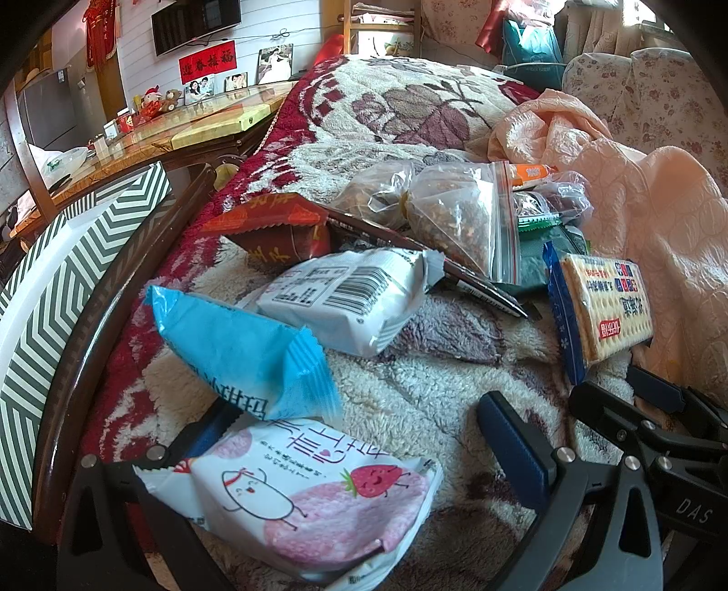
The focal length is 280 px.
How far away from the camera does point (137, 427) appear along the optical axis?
9.6cm

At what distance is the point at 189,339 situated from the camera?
76 mm

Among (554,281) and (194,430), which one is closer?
(194,430)

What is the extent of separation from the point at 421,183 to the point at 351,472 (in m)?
0.142

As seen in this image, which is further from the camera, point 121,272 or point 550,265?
point 121,272

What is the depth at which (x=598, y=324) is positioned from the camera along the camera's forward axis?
3.94 inches

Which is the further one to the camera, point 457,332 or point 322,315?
point 457,332

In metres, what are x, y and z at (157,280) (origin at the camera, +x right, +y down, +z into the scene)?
(-0.144, -0.024, 0.160)

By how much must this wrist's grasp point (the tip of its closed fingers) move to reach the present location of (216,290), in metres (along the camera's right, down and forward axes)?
(-0.074, -0.047, 0.000)

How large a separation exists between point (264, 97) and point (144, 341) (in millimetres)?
725

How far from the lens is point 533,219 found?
0.455ft

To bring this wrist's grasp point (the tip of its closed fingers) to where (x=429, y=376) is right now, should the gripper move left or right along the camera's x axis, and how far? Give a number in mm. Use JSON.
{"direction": "right", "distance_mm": 29}

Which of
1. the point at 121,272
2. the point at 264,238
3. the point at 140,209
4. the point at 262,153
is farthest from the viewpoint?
the point at 262,153

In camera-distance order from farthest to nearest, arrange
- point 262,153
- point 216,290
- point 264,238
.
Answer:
point 262,153, point 216,290, point 264,238

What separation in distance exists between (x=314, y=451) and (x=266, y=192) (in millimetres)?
209

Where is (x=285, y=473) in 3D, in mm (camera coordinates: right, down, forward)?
(-19, 40, 61)

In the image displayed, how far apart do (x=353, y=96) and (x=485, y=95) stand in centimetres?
21.4

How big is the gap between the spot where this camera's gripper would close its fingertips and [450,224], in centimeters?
9.3

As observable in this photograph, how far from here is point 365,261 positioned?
96mm

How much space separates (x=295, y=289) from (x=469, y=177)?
120mm

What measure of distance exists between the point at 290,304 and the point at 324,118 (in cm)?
38.0

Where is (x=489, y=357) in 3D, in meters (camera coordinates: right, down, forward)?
(0.058, 0.020, 0.116)

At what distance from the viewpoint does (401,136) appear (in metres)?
0.337

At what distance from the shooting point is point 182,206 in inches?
8.24

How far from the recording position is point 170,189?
8.51 inches

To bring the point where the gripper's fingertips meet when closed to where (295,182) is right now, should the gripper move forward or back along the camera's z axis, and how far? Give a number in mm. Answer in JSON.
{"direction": "forward", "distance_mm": 87}

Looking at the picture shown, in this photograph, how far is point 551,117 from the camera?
0.254m
